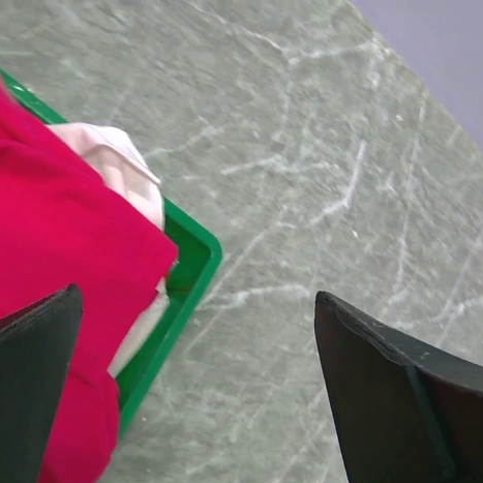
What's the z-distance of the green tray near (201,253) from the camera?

345 mm

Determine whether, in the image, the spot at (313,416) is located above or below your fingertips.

below

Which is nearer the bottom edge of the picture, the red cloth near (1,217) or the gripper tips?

the gripper tips

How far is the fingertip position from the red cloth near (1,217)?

137 mm

